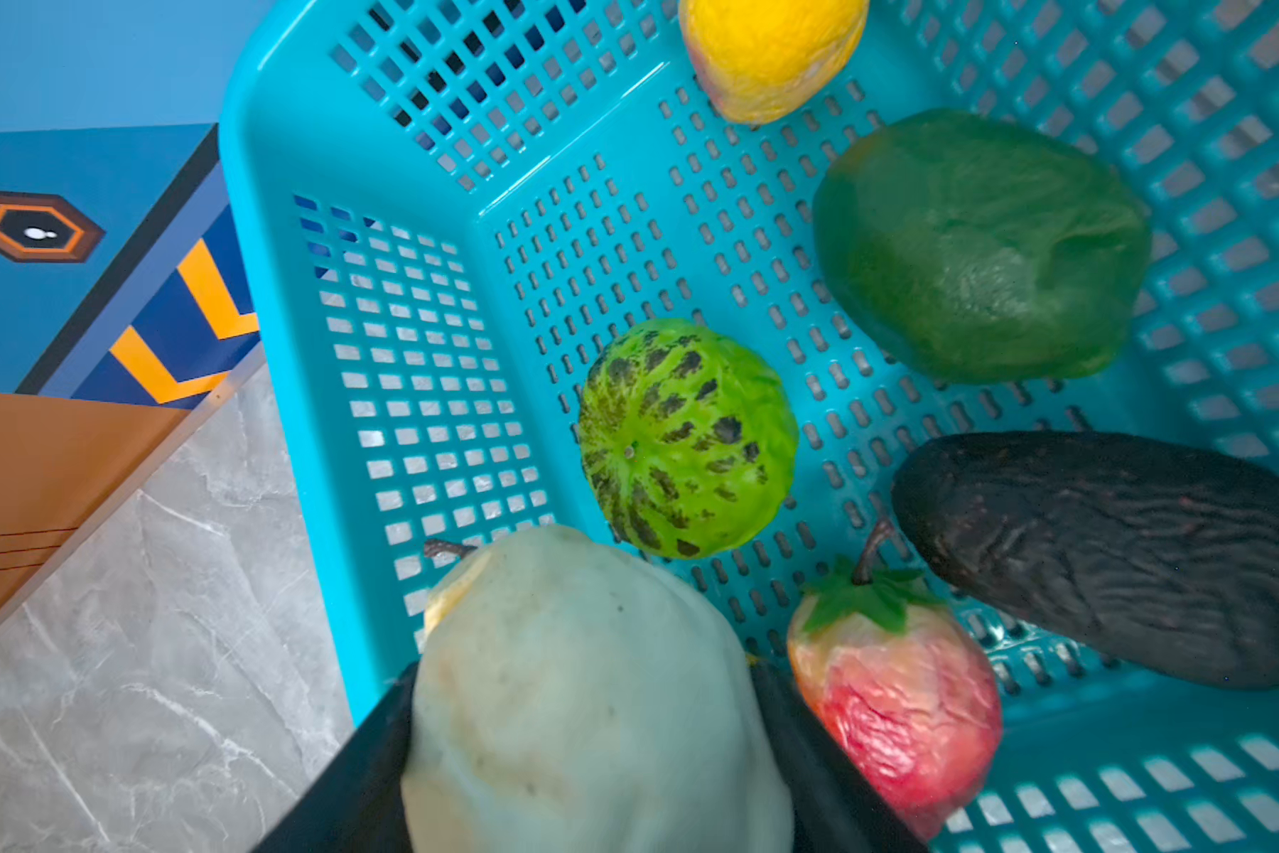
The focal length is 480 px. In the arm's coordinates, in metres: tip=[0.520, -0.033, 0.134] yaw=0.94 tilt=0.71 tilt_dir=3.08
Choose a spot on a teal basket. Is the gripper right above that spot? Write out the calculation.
Teal basket: pixel (400, 148)
Spot straight below the gripper: (706, 573)
Error right in the image ≈ -0.118 m
Error up in the image ≈ 0.174 m
Image right, in the arm's axes = (cos(yaw), sin(yaw)) = (cos(0.94), sin(0.94)) = (0.590, 0.808)
Image up, in the arm's axes = (-sin(yaw), cos(yaw)) = (-0.808, 0.590)
Move = error right × image right + error up × image up = -0.118 × (0.590, 0.808) + 0.174 × (-0.808, 0.590) = (-0.210, 0.007) m
Goal = tip + move = (0.520, -0.033) + (-0.210, 0.007) = (0.310, -0.026) m
Length of the move = √((-0.210)² + 0.007²) = 0.210 m
Lined up (within 0.02 m)? 0.210 ≥ 0.02, so no
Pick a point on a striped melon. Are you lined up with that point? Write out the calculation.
Striped melon: pixel (686, 439)
Spot straight below the gripper: (706, 573)
Error right in the image ≈ 0.011 m, ignoring height (the point only appears left of the landing spot because of the viewpoint)
Error up in the image ≈ 0.048 m
Image right, in the arm's axes = (cos(yaw), sin(yaw)) = (cos(0.94), sin(0.94)) = (0.590, 0.808)
Image up, in the arm's axes = (-sin(yaw), cos(yaw)) = (-0.808, 0.590)
Move = error right × image right + error up × image up = 0.011 × (0.590, 0.808) + 0.048 × (-0.808, 0.590) = (-0.032, 0.037) m
Goal = tip + move = (0.520, -0.033) + (-0.032, 0.037) = (0.488, 0.004) m
Length of the move = √((-0.032)² + 0.037²) = 0.049 m
Lined up (within 0.02 m)? 0.049 ≥ 0.02, so no
